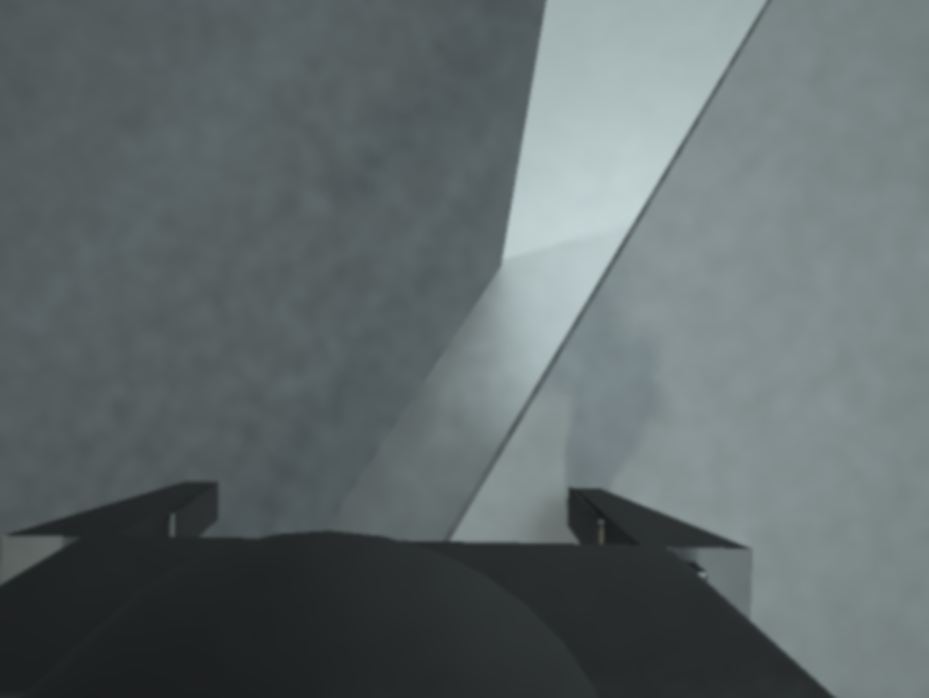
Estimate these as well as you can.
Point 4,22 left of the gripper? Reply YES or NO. YES.
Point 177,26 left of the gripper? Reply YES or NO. YES.
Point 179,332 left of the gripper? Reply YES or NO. YES.
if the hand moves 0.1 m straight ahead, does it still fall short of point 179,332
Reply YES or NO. YES.
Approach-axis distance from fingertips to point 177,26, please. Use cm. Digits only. 6
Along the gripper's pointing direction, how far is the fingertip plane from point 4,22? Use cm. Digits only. 1
